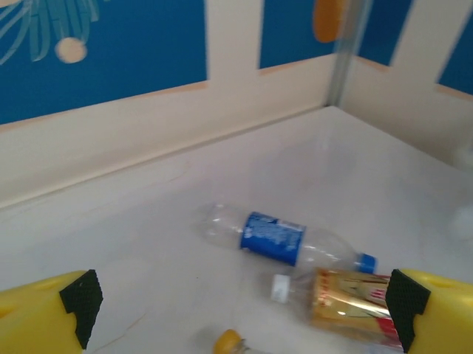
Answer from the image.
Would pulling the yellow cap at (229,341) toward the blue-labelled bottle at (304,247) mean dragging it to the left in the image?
no

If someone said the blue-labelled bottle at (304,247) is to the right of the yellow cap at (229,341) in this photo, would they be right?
yes

